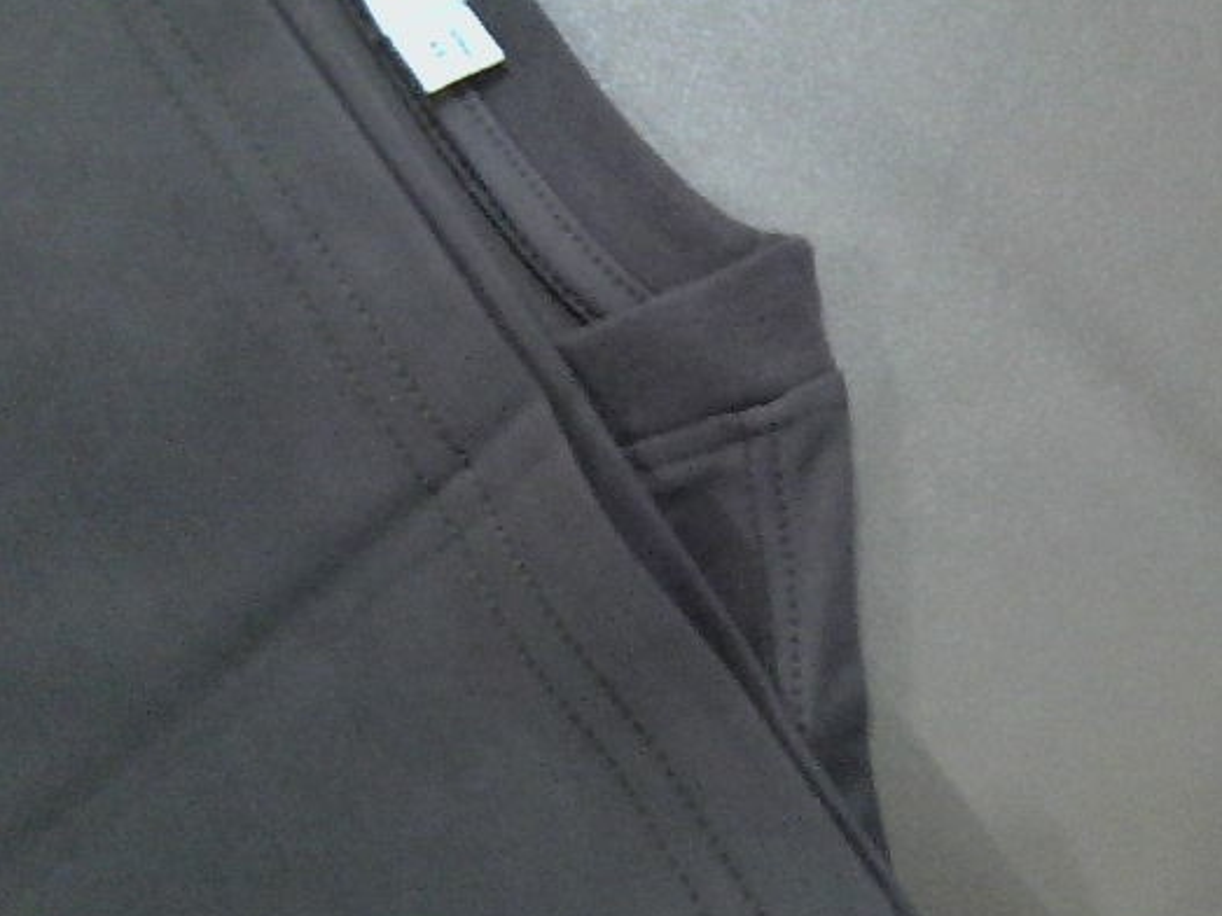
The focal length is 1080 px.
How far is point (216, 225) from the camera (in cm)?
14.9
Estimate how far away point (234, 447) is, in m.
0.146
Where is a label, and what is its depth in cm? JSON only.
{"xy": [435, 24], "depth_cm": 14.9}
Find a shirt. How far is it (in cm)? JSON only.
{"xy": [241, 636], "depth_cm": 14.4}
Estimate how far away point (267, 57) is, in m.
0.150
